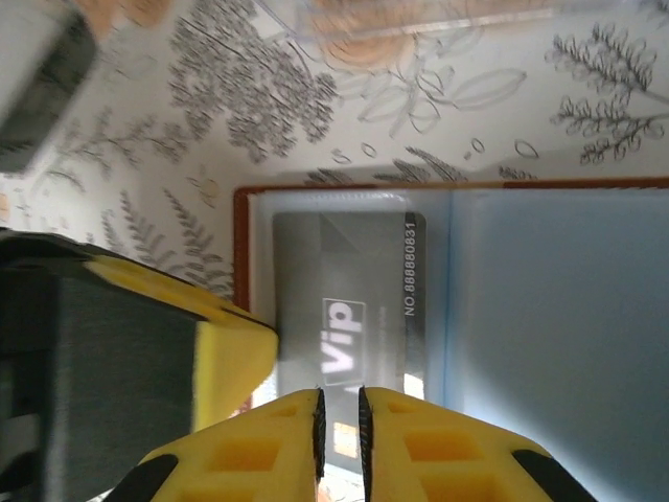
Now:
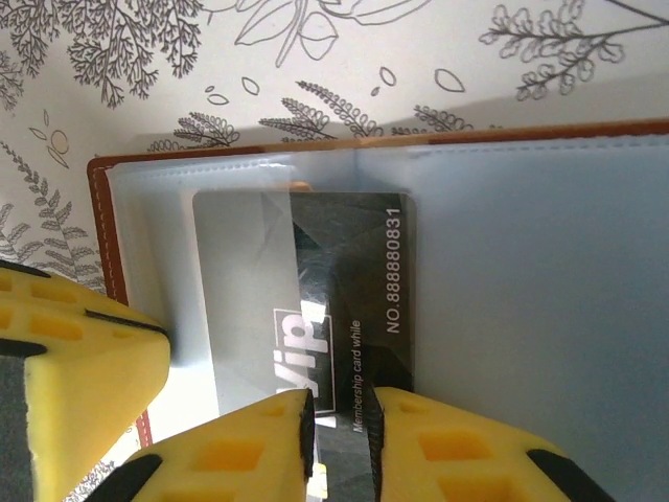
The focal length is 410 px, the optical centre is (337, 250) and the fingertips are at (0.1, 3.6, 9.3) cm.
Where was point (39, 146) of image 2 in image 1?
[193, 191]
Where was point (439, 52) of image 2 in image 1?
[518, 129]
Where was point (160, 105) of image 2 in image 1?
[295, 162]
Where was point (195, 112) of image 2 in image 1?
[323, 168]
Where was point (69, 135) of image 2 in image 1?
[219, 183]
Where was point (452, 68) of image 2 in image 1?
[528, 140]
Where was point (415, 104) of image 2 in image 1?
[499, 165]
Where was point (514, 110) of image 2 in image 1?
[578, 171]
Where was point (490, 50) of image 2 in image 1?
[558, 128]
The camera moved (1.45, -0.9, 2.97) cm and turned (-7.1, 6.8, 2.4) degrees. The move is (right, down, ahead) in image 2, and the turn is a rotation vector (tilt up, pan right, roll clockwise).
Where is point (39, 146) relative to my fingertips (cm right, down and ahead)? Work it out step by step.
Match in image 1: (193, 191)
Lens distortion: small
With the camera's turn undone = (193, 191) rotated by (7.1, -6.8, -2.4) degrees = (127, 141)
Shift in x = 127 − 39 = 88 px
Pixels from centre = 127 − 337 = -210 px
Depth = (focal length × move right − pixels from centre × move ahead) / shift = (410 × 1.45 − (-210) × 2.97) / 88 = (594.5 − (-623.7)) / 88 = 1218.2 / 88 = 13.8 cm
Right of the camera ≈ -10.2 cm
Down from the camera ≈ -3.6 cm
From the fingertips = (right, down, depth) − fingertips = (-10.2, -3.6, 13.8) − (0.1, 3.6, 9.3) = (-10.3, -7.2, 4.5) cm
Is that point where the fingertips would close? no
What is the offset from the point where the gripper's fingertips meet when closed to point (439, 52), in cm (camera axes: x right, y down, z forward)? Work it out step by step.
Match in image 1: (518, 129)
Lens distortion: small, but the point shifts too little to triangulate reliably
Depth by eye ≈ 8.4 cm
Right of the camera = (x − centre x) × depth / focal length = (439 − 337) × 8.4 / 410 = 2.1 cm
Down from the camera = (y − centre y) × depth / focal length = (52 − 250) × 8.4 / 410 = -4.1 cm
From the fingertips = (right, down, depth) − fingertips = (2.1, -4.1, 8.4) − (0.1, 3.6, 9.3) = (2.0, -7.7, -0.9) cm
Is that point where the fingertips would close? no
